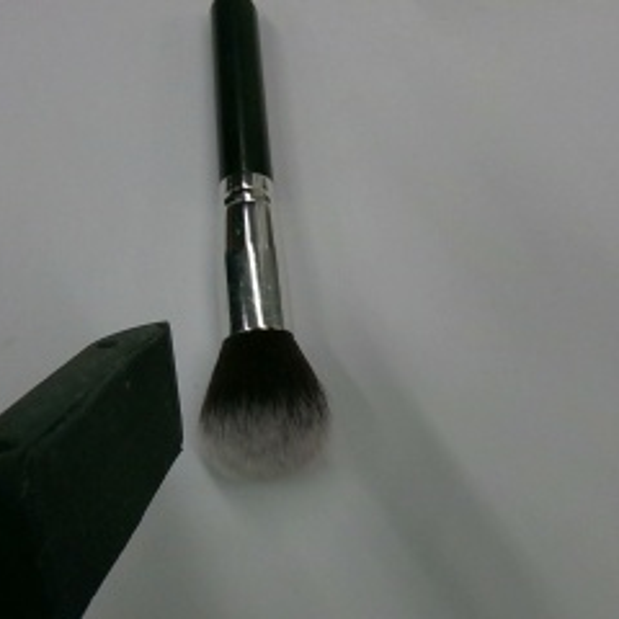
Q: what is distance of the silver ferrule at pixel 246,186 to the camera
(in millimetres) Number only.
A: 170
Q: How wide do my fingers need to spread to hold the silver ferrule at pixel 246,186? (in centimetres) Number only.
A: 1.5
